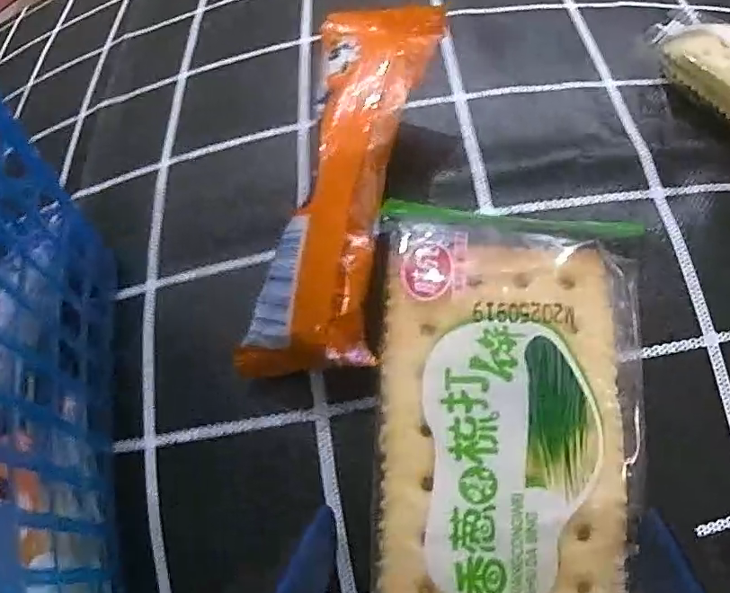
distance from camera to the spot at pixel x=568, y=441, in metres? 0.101 metres.
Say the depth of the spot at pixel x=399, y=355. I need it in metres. 0.118 metres.
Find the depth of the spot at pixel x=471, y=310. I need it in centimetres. 11.7 centimetres.
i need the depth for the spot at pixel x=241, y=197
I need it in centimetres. 16.2 centimetres.
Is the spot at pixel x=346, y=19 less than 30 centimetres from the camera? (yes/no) Yes.
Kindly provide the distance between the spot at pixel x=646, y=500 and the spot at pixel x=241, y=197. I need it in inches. 5.4 inches.
